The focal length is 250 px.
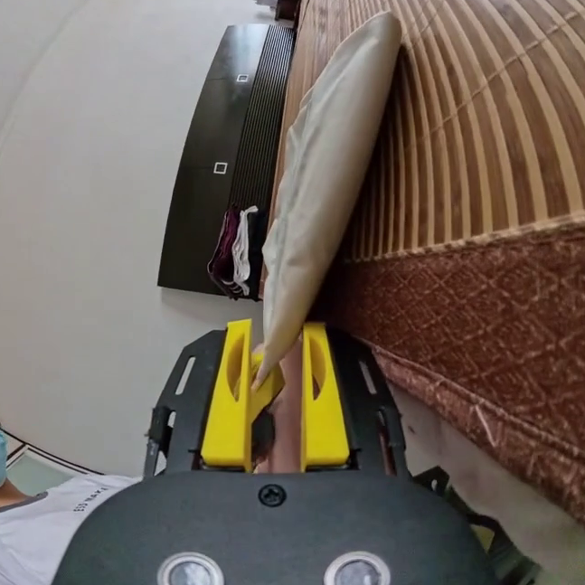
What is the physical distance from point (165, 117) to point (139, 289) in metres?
1.387

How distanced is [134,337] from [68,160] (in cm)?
164.9

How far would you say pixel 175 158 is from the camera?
162.5cm

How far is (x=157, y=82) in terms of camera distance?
5.009 feet

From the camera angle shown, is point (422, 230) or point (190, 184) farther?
point (190, 184)

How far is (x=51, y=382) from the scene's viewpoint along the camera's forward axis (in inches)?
60.72

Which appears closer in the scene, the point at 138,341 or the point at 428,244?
the point at 428,244

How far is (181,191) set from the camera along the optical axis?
1.637 metres

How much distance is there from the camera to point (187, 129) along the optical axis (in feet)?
5.277

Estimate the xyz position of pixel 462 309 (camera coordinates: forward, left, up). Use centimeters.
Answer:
(11.1, -8.5, -0.8)

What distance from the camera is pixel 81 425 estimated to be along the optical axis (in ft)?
5.342

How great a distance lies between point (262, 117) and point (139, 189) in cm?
107.2

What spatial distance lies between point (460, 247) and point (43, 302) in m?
2.567

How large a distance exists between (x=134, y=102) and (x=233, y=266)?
181.0cm

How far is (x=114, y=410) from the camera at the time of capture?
1688mm

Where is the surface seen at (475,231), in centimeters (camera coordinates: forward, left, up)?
(10.7, -9.1, 3.0)

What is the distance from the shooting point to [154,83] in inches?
59.92

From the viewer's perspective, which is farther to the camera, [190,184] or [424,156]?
[190,184]

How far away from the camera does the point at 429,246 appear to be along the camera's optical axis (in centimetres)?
14.3

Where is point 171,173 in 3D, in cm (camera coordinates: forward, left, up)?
(163.1, 88.4, 88.9)

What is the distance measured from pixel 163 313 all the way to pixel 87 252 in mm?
803
